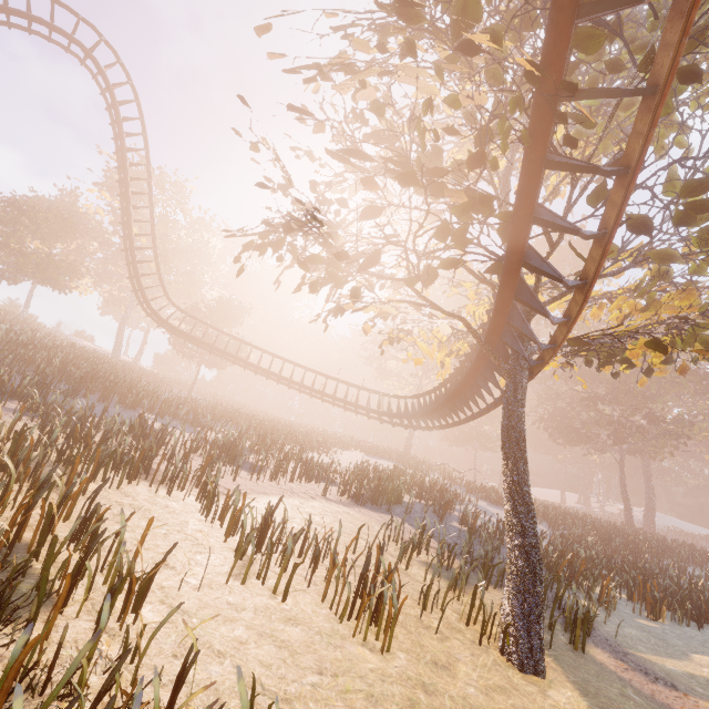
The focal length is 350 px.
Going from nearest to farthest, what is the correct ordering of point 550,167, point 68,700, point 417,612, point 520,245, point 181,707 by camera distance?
1. point 181,707
2. point 68,700
3. point 550,167
4. point 520,245
5. point 417,612

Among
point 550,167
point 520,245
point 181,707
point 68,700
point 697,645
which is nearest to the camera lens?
point 181,707

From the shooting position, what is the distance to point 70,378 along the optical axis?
64.6ft

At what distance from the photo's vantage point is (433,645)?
6.62 m

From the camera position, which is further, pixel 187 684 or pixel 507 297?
pixel 507 297

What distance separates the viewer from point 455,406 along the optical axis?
15.9 metres

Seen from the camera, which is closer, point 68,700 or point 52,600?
point 68,700

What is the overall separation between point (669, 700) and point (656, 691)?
0.23 meters

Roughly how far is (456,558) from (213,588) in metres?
8.59

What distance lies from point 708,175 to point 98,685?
1114 centimetres

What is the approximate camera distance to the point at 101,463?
905 cm

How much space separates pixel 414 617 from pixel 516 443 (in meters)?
4.37

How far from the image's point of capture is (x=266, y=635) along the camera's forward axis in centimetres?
546

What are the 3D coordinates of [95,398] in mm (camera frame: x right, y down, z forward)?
(-13887, 2349, 19031)

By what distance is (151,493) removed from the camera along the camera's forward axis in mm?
9367

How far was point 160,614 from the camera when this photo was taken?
5.18m

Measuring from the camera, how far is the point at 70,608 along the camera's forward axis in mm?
4758

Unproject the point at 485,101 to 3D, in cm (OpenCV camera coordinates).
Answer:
(220, -425, 595)

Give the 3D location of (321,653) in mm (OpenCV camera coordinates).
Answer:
(-503, 4599, 5461)

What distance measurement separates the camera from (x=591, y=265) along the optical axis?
20.4 ft

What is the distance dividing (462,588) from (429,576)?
3.58 ft

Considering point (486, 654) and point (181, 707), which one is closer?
point (181, 707)

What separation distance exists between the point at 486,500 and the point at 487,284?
24.6 m
